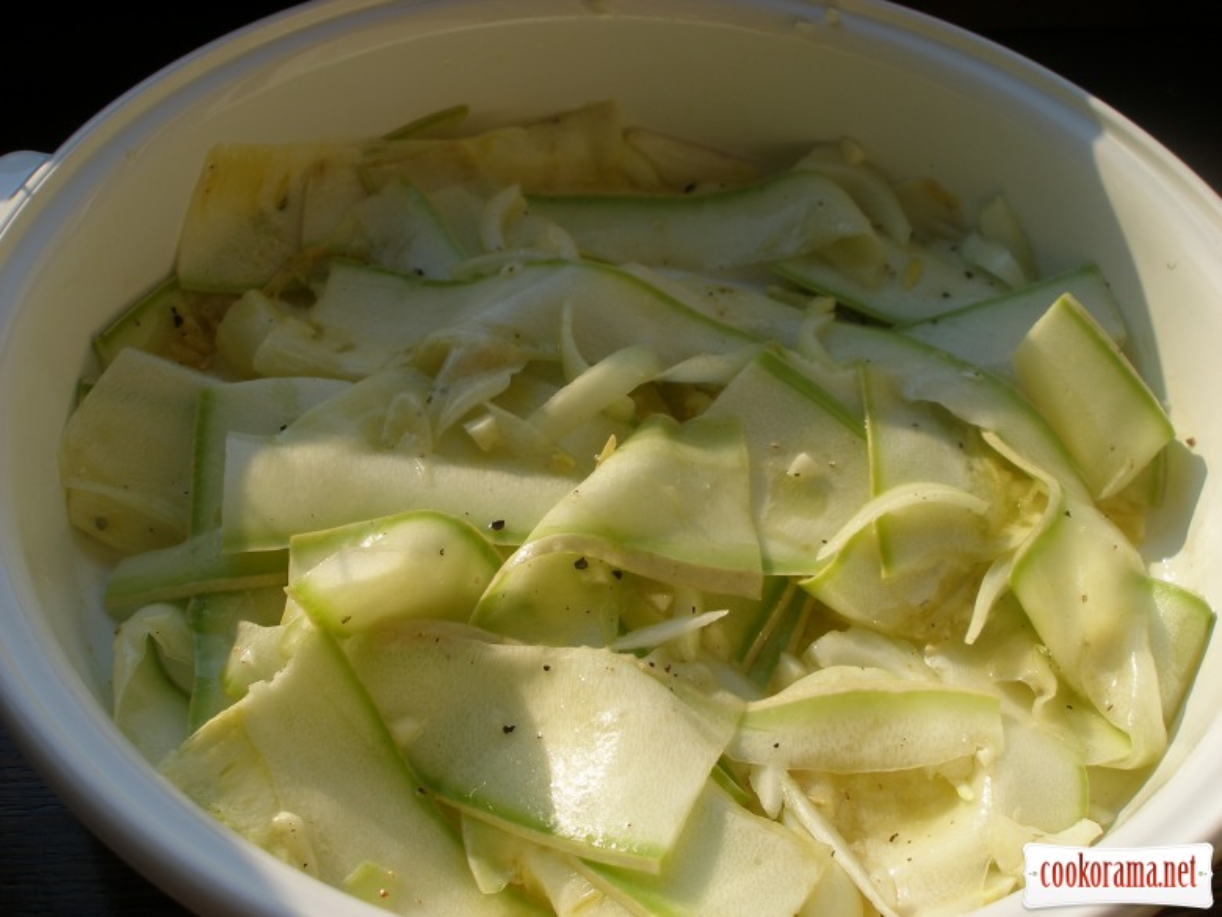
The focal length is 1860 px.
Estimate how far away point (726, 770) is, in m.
0.34
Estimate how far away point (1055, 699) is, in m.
0.35
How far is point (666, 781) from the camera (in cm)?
32.3
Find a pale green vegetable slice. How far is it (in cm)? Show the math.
Position in the image: (494, 311)
Edge pixels: (263, 339), (743, 329)
Size in the image = √((743 − 263)² + (339 − 329)²) = 480 px
Real size ≈ 10.0 cm
Distance from the camera = focal length × real size / size in the image = 1860 × 10.0 / 480 = 38.8 cm
